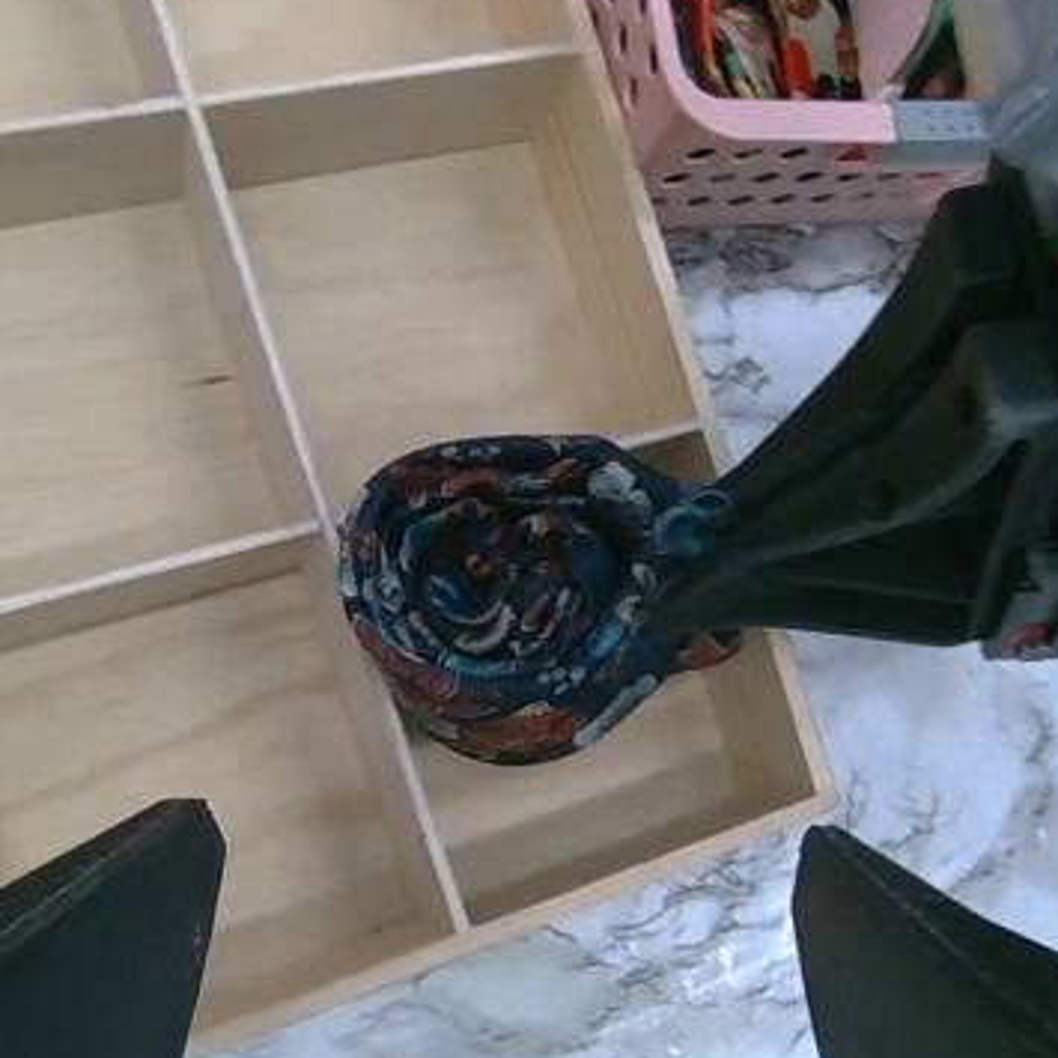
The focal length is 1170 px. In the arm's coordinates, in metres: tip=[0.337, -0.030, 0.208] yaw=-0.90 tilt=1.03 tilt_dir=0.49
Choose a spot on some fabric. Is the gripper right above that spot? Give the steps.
Fabric: at (508, 561)
Going straight down, the gripper lands at: (312, 860)
Error right in the image ≈ 0.037 m
Error up in the image ≈ 0.070 m
Image right, in the arm's axes = (cos(yaw), sin(yaw)) = (cos(-0.90), sin(-0.90)) = (0.622, -0.783)
Image up, in the arm's axes = (-sin(yaw), cos(yaw)) = (0.783, 0.622)
Move = error right × image right + error up × image up = 0.037 × (0.622, -0.783) + 0.070 × (0.783, 0.622) = (0.078, 0.015) m
New position = tip + move = (0.337, -0.030) + (0.078, 0.015) = (0.415, -0.015) m
Distance to move = √(0.078² + 0.015²) = 0.079 m
Lined up (within 0.02 m)? 0.079 ≥ 0.02, so no
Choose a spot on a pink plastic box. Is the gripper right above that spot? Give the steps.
Pink plastic box: at (800, 144)
Going straight down, the gripper lands at: (312, 860)
Error right in the image ≈ 0.110 m
Error up in the image ≈ 0.184 m
Image right, in the arm's axes = (cos(yaw), sin(yaw)) = (cos(-0.90), sin(-0.90)) = (0.622, -0.783)
Image up, in the arm's axes = (-sin(yaw), cos(yaw)) = (0.783, 0.622)
Move = error right × image right + error up × image up = 0.110 × (0.622, -0.783) + 0.184 × (0.783, 0.622) = (0.212, 0.028) m
New position = tip + move = (0.337, -0.030) + (0.212, 0.028) = (0.549, -0.002) m
Distance to move = √(0.212² + 0.028²) = 0.214 m
Lined up (within 0.02 m)? 0.214 ≥ 0.02, so no
